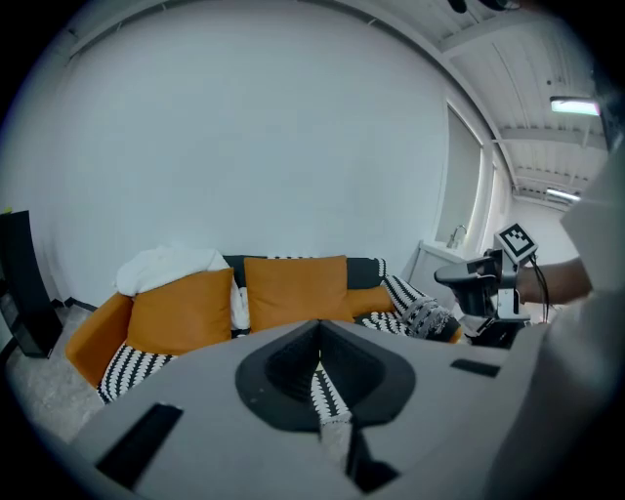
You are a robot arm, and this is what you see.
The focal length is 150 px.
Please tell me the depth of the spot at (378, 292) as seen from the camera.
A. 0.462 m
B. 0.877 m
B. 0.877 m
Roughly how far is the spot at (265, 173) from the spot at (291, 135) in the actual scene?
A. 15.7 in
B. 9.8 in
B. 9.8 in
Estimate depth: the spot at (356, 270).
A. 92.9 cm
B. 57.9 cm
A. 92.9 cm
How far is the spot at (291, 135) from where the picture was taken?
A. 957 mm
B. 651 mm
B. 651 mm
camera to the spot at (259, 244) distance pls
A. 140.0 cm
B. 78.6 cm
B. 78.6 cm
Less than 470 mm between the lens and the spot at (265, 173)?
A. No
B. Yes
A. No
